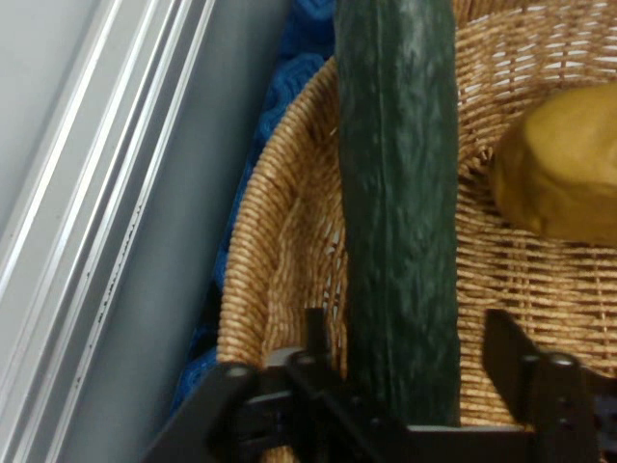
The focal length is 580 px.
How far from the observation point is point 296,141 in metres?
0.221

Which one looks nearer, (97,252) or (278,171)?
(278,171)

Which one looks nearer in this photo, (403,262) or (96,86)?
(403,262)

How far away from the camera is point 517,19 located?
256mm

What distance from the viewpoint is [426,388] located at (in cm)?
17.9

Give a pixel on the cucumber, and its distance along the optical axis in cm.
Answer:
[400, 212], 18.3 cm

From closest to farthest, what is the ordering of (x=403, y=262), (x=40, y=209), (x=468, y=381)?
(x=403, y=262)
(x=468, y=381)
(x=40, y=209)

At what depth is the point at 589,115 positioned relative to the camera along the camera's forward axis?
0.212 meters

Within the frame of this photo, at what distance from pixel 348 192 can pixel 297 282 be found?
0.052m

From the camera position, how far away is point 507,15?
0.838ft

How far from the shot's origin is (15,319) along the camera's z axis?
0.387m

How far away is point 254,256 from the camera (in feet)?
0.680

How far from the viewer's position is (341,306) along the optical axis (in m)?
0.240

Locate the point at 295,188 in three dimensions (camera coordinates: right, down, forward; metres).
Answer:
(-0.005, -0.016, 0.225)

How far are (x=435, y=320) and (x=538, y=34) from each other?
0.150 m

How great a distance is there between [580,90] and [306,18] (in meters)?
0.427

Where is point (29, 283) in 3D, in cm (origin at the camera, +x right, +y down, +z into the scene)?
(-18.6, 3.5, 39.1)
